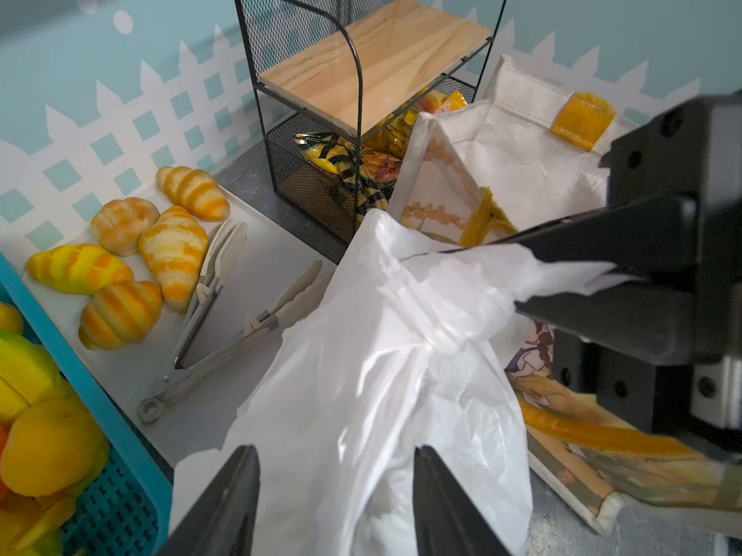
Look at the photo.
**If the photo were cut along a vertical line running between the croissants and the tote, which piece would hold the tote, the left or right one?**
right

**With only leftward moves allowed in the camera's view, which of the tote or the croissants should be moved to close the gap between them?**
the tote

